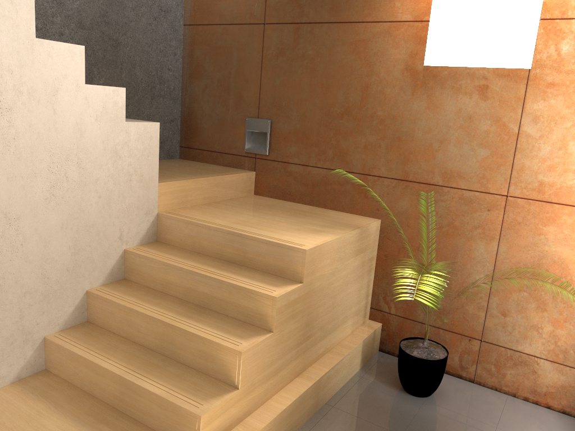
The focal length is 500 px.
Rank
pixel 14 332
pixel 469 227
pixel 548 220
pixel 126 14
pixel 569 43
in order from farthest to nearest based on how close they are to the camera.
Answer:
pixel 126 14, pixel 469 227, pixel 548 220, pixel 569 43, pixel 14 332

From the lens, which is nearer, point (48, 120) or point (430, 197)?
point (48, 120)

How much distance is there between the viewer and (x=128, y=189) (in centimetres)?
281

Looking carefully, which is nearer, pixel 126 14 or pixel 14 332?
pixel 14 332

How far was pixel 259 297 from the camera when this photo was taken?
238cm

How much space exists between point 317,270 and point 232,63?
1.94 meters

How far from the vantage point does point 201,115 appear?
4033 millimetres

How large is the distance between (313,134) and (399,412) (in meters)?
1.88

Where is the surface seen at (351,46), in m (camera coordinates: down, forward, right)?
(-1.11, 3.27, 0.42)

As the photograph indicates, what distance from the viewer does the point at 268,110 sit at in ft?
12.1

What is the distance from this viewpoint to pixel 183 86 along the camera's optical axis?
13.4 feet

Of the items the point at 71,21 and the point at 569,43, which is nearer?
the point at 569,43

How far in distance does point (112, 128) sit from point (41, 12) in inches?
40.1

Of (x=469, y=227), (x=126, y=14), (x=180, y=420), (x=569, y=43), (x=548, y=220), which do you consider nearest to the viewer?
(x=180, y=420)

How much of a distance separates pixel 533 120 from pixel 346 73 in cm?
119

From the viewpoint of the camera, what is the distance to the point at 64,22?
10.3 feet

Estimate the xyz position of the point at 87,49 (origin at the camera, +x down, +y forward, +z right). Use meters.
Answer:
(-1.10, 3.32, -1.33)

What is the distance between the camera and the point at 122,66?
3.57 m

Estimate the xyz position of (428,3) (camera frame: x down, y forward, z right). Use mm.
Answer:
(-1267, 2975, 844)

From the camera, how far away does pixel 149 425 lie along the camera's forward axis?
2.17 meters

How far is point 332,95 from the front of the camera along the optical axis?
11.1ft

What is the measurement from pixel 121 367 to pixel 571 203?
248 centimetres

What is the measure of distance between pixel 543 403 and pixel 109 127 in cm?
294
